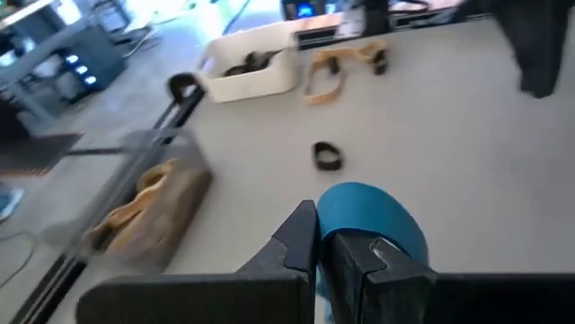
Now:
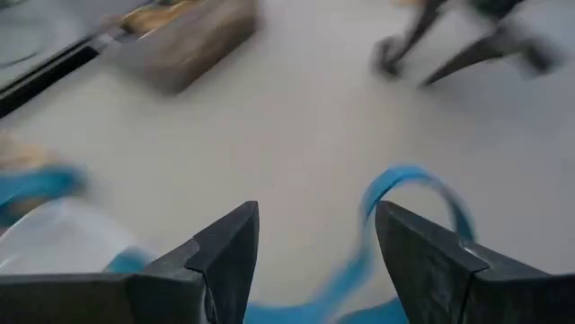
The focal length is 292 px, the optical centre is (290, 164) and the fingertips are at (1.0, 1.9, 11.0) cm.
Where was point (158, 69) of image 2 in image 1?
[139, 256]
